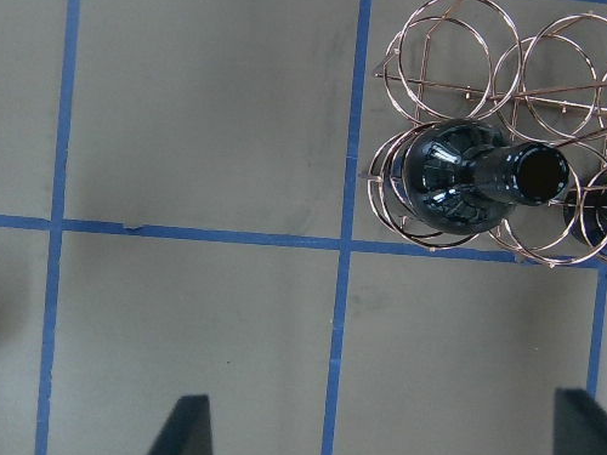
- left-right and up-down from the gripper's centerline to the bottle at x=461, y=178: 0.057m right, 0.050m up
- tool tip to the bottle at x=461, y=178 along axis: 0.159m
